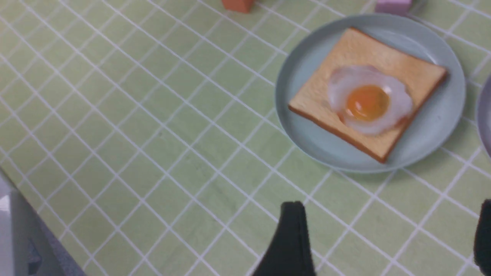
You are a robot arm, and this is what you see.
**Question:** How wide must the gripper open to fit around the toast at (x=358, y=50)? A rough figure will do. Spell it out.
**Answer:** Eleven centimetres

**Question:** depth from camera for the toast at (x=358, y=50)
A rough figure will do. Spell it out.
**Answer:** Thirty-eight centimetres

